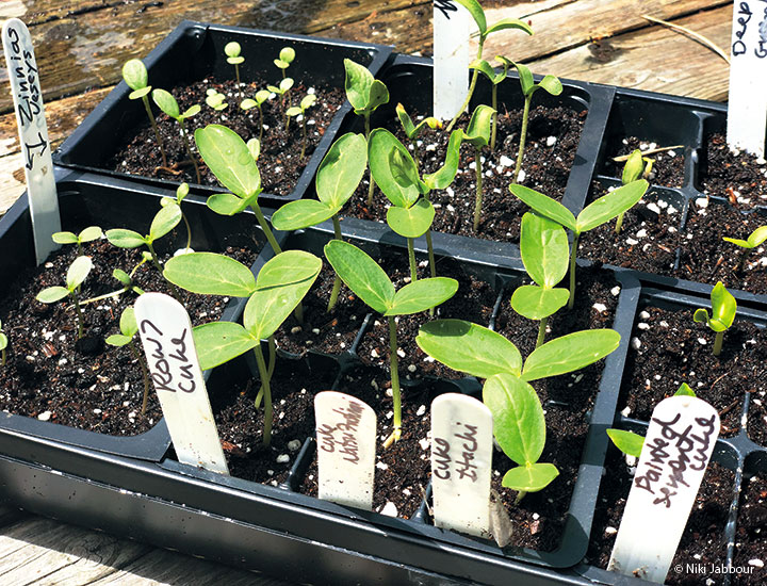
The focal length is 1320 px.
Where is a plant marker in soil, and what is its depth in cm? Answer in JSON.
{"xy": [178, 380], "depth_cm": 48.5}
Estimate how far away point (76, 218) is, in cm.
66.2
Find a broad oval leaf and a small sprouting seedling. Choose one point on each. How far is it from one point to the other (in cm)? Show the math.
Broad oval leaf: pixel (469, 347), depth ≈ 49.7 cm
Small sprouting seedling: pixel (387, 302), depth ≈ 51.0 cm
Offset in the image plane ≈ 3.5 cm
Depth offset = 51.0 - 49.7 = 1.3 cm
Distance = √(offset in the image plane² + depth offset²) = √(3.5² + 1.3²) = 3.7 cm
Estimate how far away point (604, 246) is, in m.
0.623
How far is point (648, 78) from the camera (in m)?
0.755
